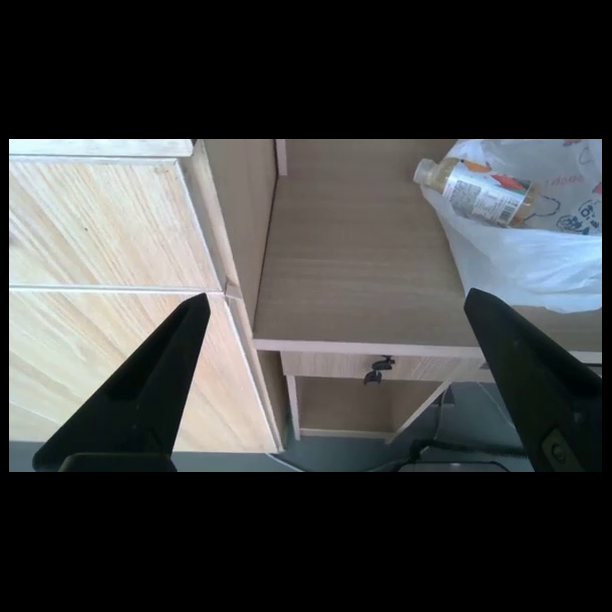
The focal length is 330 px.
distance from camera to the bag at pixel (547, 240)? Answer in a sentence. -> The bag at pixel (547, 240) lies at roughly 34.4 cm from the camera.
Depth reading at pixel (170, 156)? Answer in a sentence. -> Pixel (170, 156) has a depth from the camera of 19.5 cm.
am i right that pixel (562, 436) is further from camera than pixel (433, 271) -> No
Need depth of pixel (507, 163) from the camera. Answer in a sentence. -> The range from the camera to pixel (507, 163) is 52.7 cm.
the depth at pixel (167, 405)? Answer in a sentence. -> The distance between the lens and pixel (167, 405) is 9.5 cm.
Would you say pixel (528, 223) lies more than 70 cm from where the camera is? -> No
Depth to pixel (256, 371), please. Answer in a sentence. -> Pixel (256, 371) appears at a camera distance of 45.8 cm.
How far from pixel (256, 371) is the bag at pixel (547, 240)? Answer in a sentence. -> Measured point to point, the bag at pixel (547, 240) and pixel (256, 371) are 36.8 cm apart.
